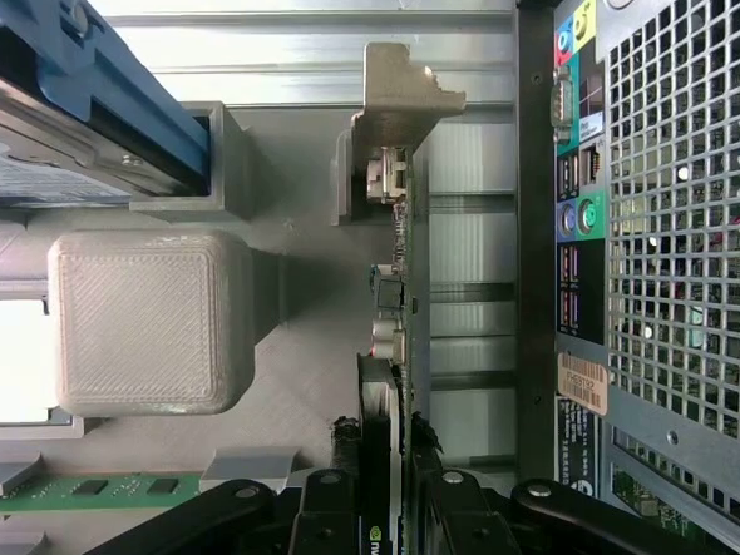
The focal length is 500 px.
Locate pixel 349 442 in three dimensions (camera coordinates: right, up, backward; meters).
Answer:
(-0.006, -0.045, -0.133)

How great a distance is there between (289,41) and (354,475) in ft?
0.601

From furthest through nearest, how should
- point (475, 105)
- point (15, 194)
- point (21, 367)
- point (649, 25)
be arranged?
point (475, 105)
point (21, 367)
point (15, 194)
point (649, 25)

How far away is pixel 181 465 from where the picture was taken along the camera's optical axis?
8.26 inches

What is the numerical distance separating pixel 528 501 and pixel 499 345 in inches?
5.10

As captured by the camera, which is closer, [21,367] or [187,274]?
[187,274]

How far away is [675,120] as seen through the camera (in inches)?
5.26

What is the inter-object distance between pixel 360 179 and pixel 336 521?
12.4 centimetres

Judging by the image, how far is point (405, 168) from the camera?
0.446 feet

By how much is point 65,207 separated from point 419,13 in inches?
6.71

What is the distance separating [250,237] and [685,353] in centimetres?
16.1

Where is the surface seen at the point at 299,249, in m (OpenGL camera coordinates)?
(-0.030, 0.012, -0.212)

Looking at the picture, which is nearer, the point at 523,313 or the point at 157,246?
the point at 157,246

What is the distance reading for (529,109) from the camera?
0.666 ft

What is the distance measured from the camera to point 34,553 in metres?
0.200

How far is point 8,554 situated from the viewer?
0.196 meters

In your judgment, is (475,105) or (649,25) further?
(475,105)

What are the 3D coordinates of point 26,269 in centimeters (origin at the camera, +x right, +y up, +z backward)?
(-14.4, 0.3, -20.3)

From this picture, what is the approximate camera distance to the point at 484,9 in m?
0.218

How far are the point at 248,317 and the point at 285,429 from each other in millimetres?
146

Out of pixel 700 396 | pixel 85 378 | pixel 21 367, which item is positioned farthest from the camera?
pixel 21 367

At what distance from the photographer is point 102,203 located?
19.3 centimetres

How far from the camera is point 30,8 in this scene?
0.071 meters
